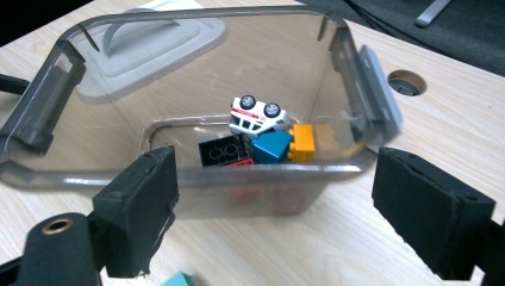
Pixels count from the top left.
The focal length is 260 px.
What are the coordinates, in metres, of the white toy car in a camera-centered frame with axes x right, y down, z forward? 0.007, -0.026, 0.268
